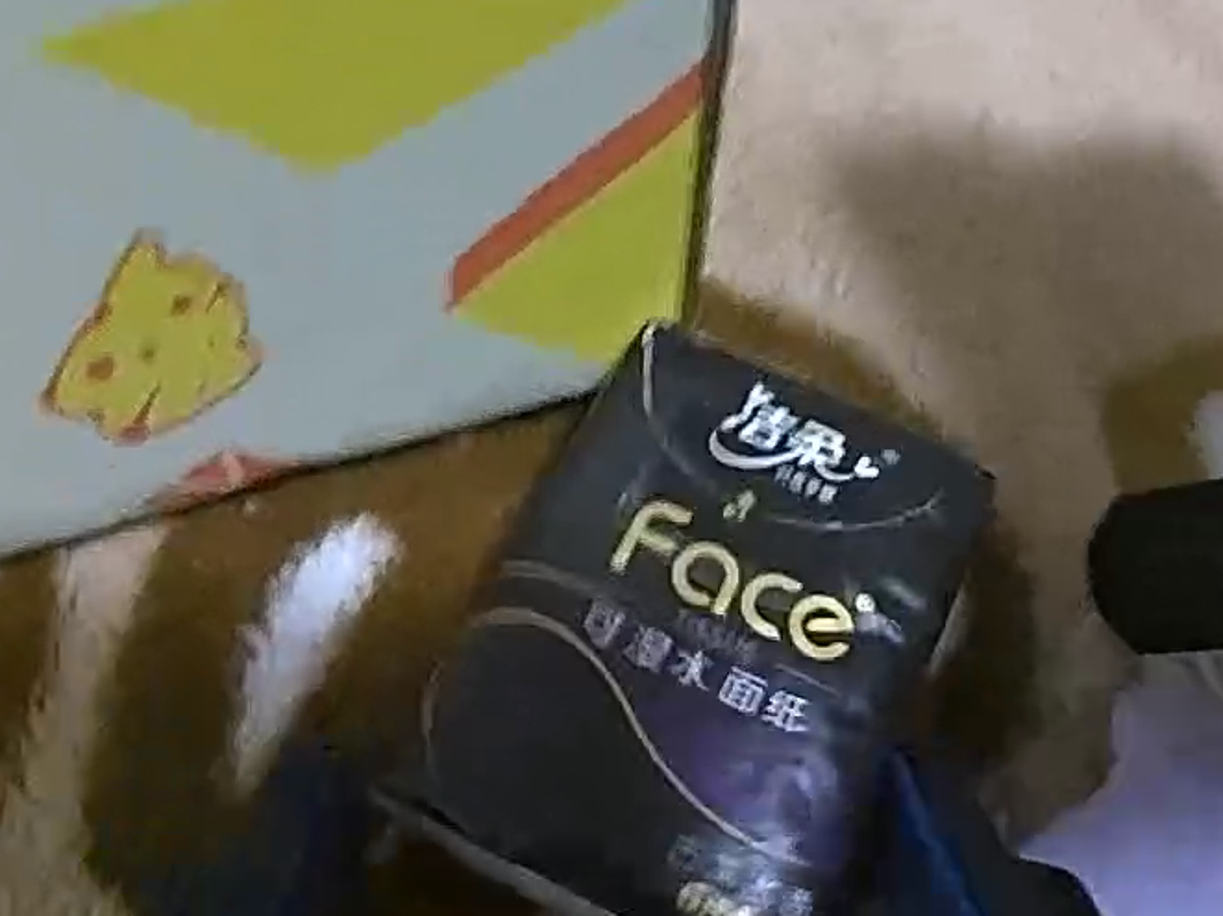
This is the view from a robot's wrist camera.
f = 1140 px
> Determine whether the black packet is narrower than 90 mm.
Yes
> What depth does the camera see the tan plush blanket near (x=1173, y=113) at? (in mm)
204 mm
